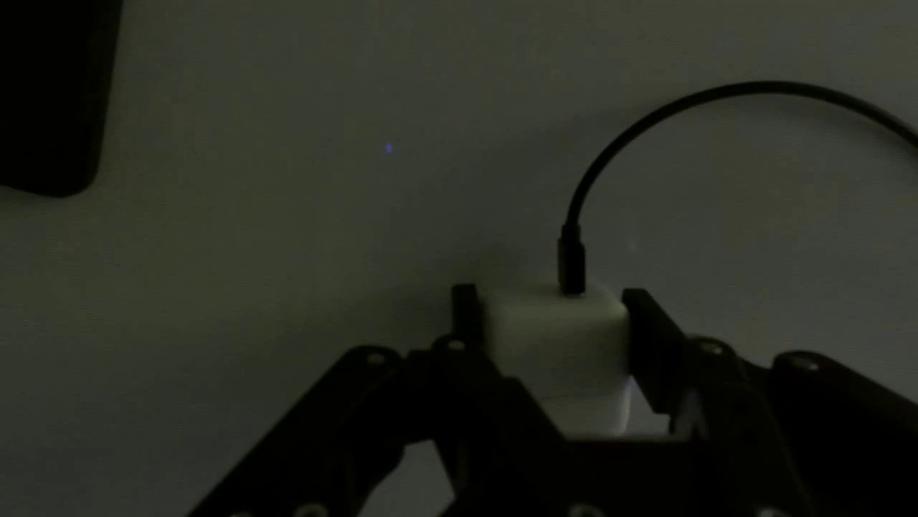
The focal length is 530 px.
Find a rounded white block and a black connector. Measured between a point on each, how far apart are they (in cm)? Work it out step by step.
Rounded white block: pixel (556, 336), depth: about 15.5 cm
Black connector: pixel (571, 252), depth: about 16.3 cm
Offset in the image plane: about 2.6 cm
Depth offset = 16.3 - 15.5 = 0.8 cm
Total distance = sqrt(offset in the image plane^2 + depth offset^2) = sqrt(2.6^2 + 0.8^2) = 2.7 cm
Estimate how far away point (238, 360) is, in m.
0.188
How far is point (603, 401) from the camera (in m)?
0.160
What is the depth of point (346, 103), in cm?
17.2
